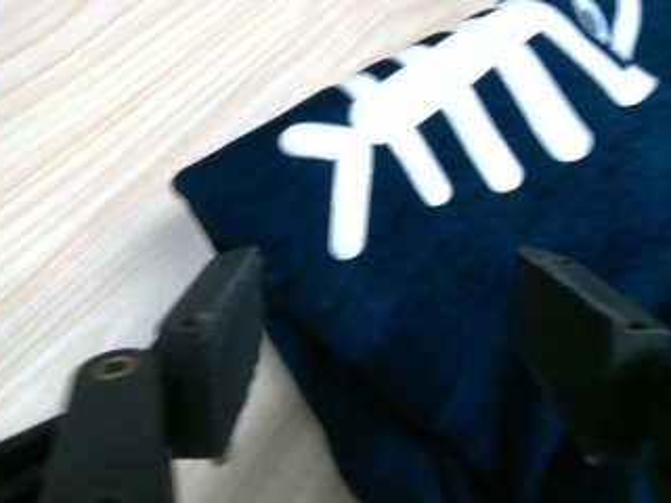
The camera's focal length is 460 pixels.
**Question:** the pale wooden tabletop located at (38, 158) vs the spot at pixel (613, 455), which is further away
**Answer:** pale wooden tabletop located at (38, 158)

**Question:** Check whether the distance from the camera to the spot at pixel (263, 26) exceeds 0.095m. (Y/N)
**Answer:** Y

